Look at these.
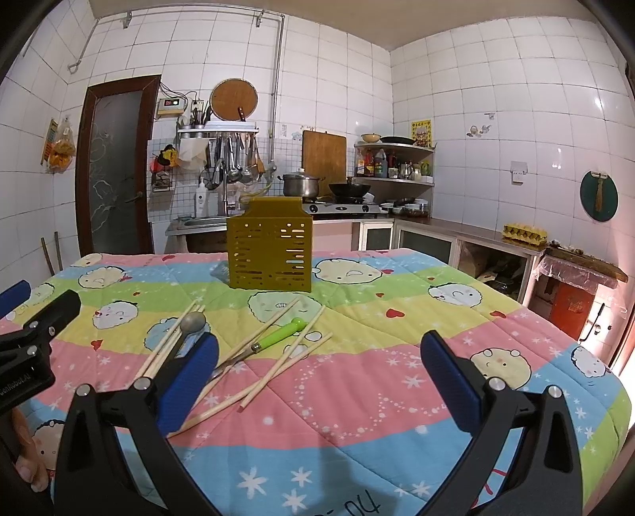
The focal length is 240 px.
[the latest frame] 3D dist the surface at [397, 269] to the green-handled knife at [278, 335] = 13.2 in.
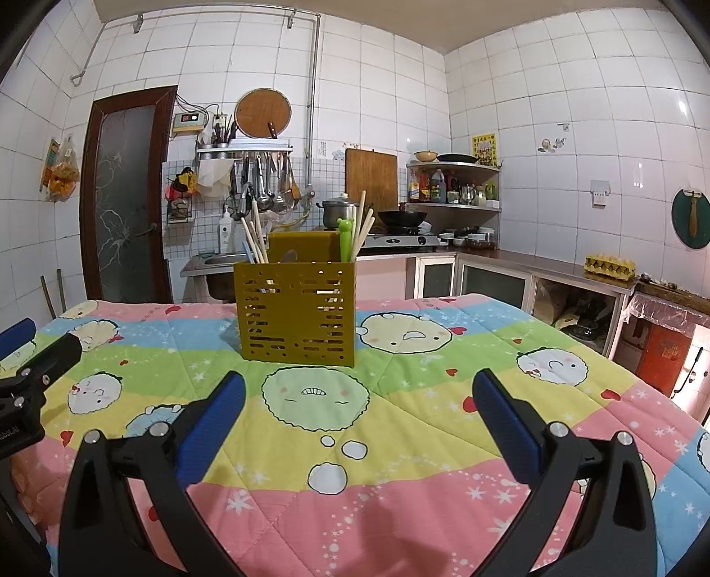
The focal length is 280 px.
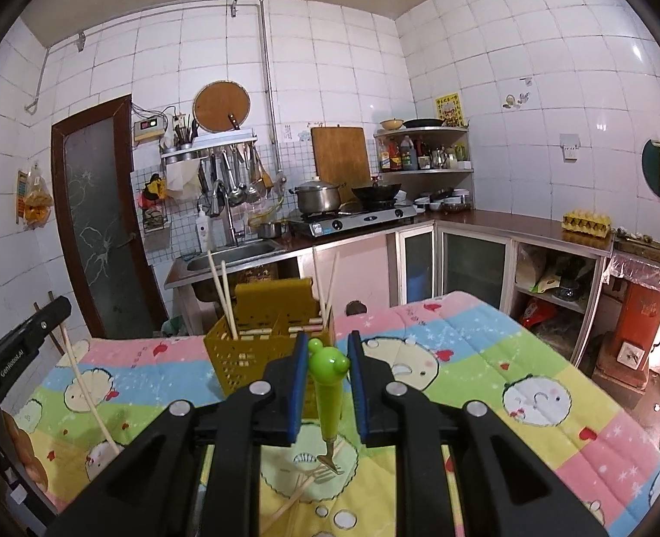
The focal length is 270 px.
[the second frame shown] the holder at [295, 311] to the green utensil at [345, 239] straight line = 4.6 in.
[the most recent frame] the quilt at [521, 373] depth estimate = 11.0 in.
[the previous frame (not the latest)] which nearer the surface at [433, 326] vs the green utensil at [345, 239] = The green utensil at [345, 239].
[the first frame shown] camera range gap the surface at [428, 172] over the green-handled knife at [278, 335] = 66.8 in.
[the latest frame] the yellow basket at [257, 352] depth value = 11.0 in.
